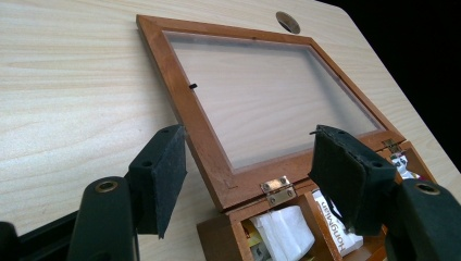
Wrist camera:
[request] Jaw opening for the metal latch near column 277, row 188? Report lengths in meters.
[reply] Roughly 0.015 meters.
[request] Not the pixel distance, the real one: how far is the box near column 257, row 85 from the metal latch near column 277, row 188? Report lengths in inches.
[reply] That's roughly 5.9 inches.
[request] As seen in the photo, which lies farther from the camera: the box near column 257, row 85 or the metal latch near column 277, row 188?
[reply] It's the box.
